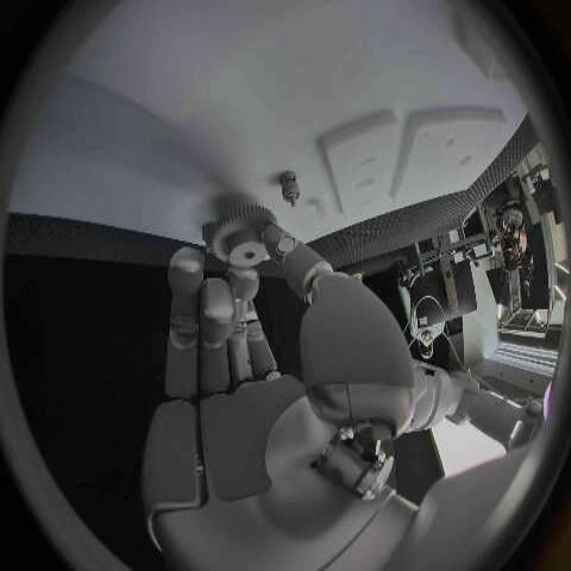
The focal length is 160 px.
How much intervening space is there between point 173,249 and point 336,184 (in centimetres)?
19.2

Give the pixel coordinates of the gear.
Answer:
[242,234]

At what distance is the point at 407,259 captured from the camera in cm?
109.9

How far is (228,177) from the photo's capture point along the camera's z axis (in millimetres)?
100

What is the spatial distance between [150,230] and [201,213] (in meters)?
0.056

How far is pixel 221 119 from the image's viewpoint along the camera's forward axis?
0.197 feet

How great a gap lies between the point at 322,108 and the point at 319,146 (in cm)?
2.6

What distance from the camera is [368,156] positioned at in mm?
91

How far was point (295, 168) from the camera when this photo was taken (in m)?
0.106

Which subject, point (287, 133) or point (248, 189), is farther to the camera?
point (248, 189)

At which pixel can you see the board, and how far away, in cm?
(237, 108), 5.7 cm

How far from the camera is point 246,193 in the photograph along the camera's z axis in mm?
121

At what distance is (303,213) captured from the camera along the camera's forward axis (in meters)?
0.171

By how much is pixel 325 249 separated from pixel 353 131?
267 millimetres

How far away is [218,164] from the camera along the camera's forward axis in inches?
3.42

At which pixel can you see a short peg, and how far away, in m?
[289, 184], 0.107 m

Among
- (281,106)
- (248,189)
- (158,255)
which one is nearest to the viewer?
(281,106)

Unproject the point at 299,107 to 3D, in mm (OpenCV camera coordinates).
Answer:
(9, -73, 62)

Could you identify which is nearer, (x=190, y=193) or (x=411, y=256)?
(x=190, y=193)

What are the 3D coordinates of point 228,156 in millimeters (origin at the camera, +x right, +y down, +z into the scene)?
(-32, -63, 83)
